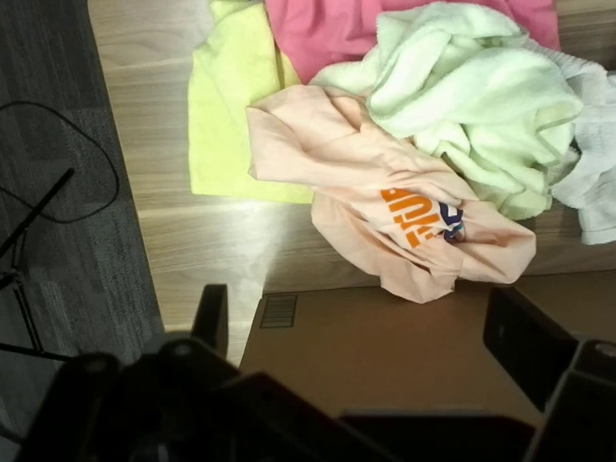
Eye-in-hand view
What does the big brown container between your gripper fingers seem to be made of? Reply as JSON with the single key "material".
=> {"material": "cardboard"}
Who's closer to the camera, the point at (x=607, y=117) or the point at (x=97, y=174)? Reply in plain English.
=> It's the point at (x=607, y=117).
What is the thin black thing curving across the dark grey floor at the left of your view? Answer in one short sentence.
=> It looks like a cable.
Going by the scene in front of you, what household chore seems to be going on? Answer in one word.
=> Laundry
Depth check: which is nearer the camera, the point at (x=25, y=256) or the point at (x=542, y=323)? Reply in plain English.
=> The point at (x=542, y=323).
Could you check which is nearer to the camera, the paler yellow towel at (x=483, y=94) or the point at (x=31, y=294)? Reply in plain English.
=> The paler yellow towel at (x=483, y=94), I think.
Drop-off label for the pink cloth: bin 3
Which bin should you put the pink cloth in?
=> Bin 3
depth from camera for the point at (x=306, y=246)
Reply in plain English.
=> Around 590mm.
